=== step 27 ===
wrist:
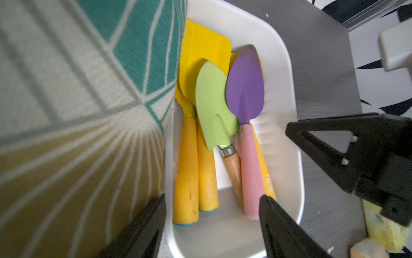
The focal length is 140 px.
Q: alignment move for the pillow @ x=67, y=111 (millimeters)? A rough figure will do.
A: 51 millimeters left and 69 millimeters up should do it.
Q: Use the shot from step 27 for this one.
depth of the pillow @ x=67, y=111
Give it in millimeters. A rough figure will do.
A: That's 51 millimeters.
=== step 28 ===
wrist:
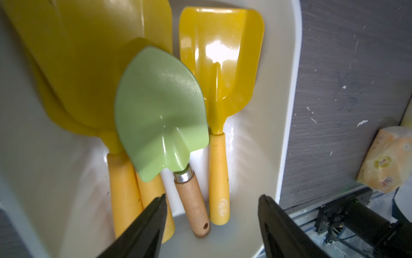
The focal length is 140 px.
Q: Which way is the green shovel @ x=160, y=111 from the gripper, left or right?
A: My answer: left.
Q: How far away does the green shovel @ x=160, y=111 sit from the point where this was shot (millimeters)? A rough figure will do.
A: Estimated at 108 millimeters.
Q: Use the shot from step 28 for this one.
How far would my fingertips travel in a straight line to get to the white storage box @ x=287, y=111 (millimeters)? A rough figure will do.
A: approx 86 millimeters
